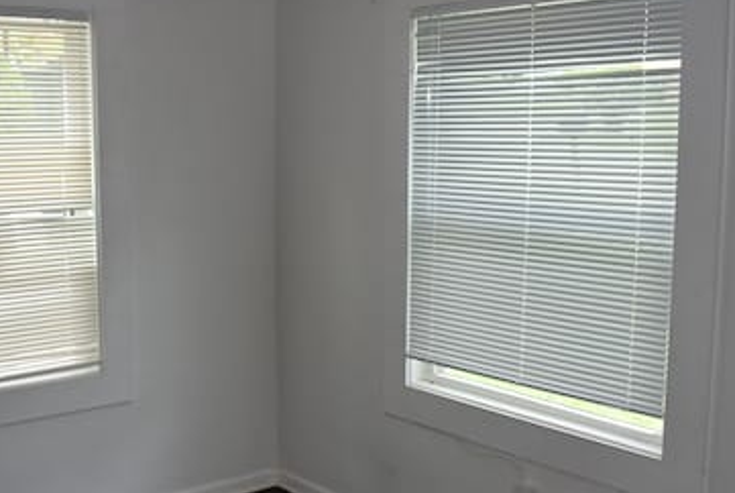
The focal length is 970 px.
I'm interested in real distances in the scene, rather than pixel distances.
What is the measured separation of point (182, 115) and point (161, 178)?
0.96 feet

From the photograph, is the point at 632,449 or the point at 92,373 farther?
the point at 92,373

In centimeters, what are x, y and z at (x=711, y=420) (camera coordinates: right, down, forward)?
(103, 52, 300)

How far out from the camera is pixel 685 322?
3.03m

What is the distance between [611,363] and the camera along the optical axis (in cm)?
327

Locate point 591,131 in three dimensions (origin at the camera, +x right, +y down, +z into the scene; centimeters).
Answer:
(73, -38, 328)

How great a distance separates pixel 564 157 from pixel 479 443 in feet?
3.67

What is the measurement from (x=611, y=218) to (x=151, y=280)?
6.48ft

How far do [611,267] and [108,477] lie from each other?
2284mm

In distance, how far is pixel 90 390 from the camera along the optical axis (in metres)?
3.98

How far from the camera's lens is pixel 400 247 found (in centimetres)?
397

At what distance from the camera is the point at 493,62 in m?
3.56

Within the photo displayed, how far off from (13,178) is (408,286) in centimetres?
164

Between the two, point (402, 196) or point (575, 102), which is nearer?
point (575, 102)

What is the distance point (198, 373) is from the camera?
4366 mm

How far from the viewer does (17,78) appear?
369 centimetres

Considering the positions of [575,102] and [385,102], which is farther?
[385,102]

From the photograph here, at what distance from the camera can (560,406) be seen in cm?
349

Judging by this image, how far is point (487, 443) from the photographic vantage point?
3657 millimetres

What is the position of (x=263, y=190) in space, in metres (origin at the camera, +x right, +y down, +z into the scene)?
(-0.49, -0.26, 4.52)

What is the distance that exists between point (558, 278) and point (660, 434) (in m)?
0.61
